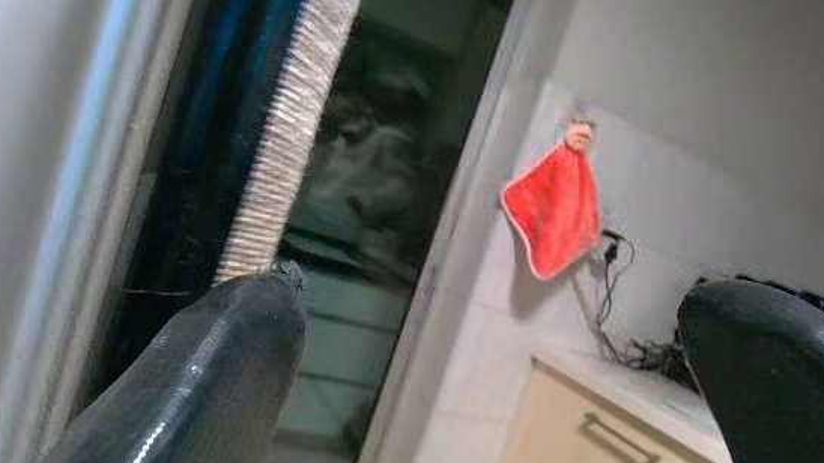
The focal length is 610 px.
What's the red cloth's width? It's about 17.9 cm across.
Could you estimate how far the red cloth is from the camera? I'd say 118.9 cm.
